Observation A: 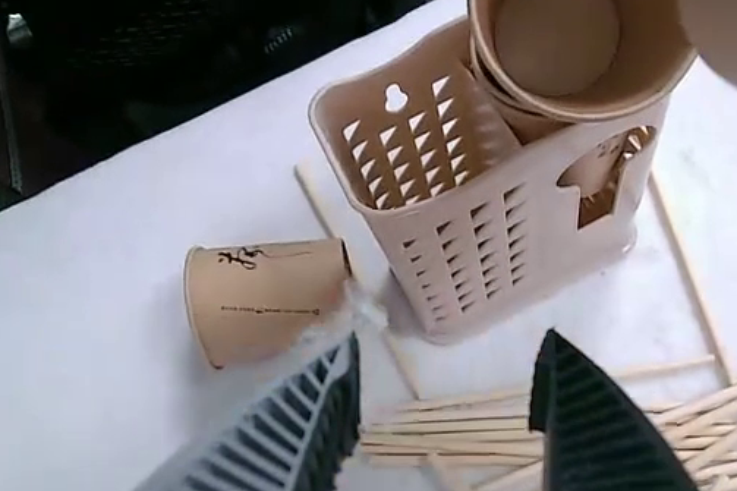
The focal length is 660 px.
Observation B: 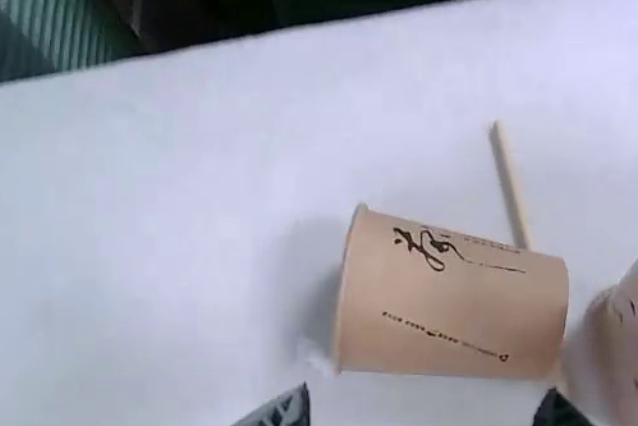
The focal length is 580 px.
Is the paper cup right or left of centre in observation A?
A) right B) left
B
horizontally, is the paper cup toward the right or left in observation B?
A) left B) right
B
